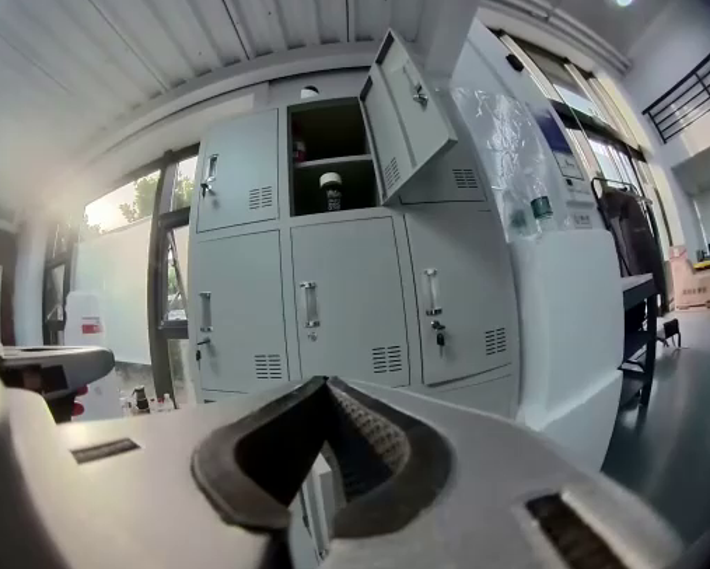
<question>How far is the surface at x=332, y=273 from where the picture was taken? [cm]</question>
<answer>About 47.3 cm</answer>
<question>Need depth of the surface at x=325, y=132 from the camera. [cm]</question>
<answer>About 62.4 cm</answer>
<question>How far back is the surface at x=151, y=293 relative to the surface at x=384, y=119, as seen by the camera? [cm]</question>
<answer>About 62.0 cm</answer>
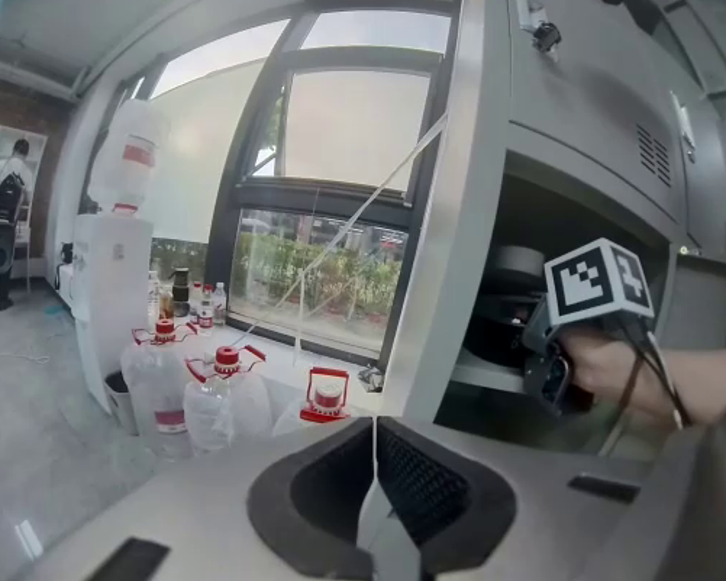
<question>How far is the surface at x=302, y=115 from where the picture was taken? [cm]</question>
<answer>About 95.3 cm</answer>
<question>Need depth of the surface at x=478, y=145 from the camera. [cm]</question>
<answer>About 14.9 cm</answer>
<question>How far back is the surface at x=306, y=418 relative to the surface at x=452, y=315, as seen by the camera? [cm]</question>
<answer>About 23.8 cm</answer>
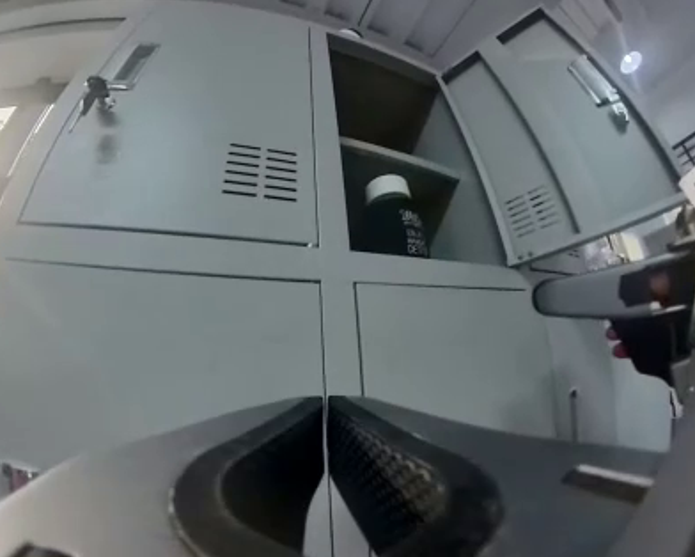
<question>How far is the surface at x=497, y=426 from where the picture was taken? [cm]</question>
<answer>About 24.3 cm</answer>
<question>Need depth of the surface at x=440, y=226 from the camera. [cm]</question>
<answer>About 49.1 cm</answer>
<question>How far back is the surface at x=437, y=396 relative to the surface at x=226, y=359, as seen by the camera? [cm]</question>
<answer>About 5.9 cm</answer>
